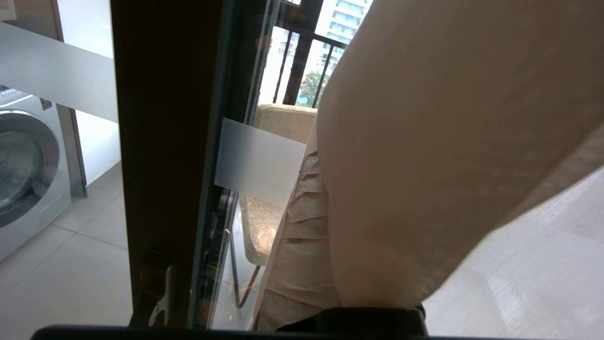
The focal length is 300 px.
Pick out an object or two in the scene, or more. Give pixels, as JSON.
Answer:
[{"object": "beige curtain", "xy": [448, 141]}]

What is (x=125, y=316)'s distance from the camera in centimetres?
125.7
